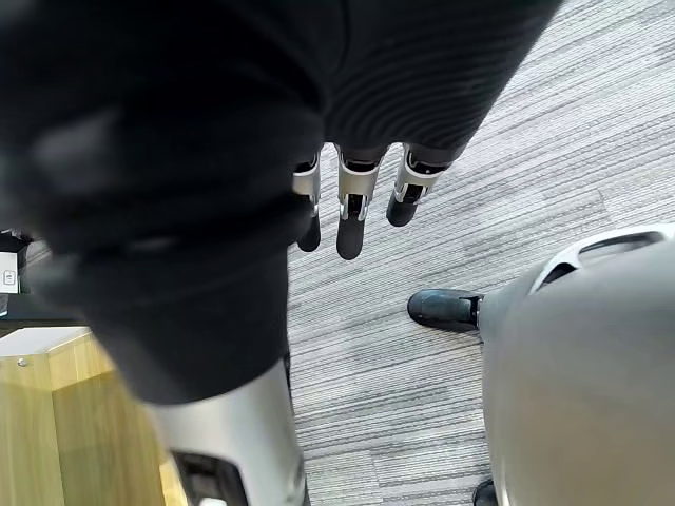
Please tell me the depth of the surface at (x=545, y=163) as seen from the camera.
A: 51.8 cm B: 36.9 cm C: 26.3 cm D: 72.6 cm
A

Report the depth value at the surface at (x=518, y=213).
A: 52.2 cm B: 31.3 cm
A

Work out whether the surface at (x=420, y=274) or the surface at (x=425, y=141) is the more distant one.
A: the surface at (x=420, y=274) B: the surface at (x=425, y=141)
A

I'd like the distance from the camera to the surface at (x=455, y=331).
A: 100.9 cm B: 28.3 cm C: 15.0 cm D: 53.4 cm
D

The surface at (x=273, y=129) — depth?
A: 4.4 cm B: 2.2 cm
A

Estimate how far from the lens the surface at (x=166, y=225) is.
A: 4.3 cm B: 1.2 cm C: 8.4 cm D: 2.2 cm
A

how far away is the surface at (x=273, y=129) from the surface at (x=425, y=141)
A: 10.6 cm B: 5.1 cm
B

